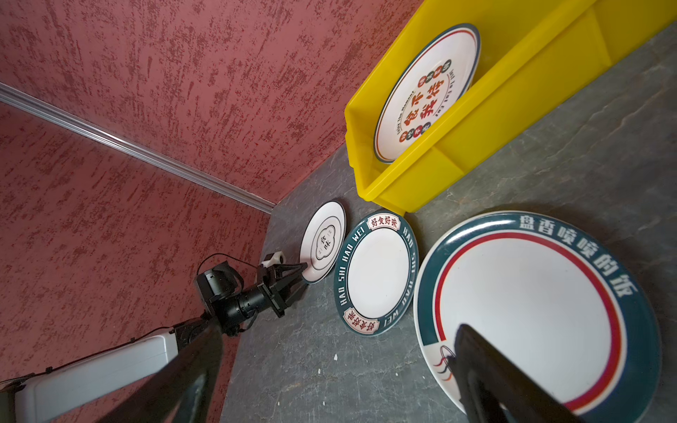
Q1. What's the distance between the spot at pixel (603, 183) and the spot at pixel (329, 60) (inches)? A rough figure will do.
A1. approx. 19in

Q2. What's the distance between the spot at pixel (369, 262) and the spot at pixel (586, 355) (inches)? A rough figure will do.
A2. approx. 10in

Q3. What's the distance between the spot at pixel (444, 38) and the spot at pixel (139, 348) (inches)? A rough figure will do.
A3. approx. 26in

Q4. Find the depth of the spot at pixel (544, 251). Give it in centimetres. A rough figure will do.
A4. approx. 21cm

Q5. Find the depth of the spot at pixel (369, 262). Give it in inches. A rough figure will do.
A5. approx. 16in

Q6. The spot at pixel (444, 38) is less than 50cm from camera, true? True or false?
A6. true

